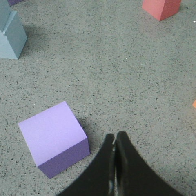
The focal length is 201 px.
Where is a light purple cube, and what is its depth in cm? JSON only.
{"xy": [54, 138], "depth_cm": 23.3}
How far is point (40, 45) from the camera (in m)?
0.398
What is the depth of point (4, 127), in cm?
29.8
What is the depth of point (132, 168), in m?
0.079
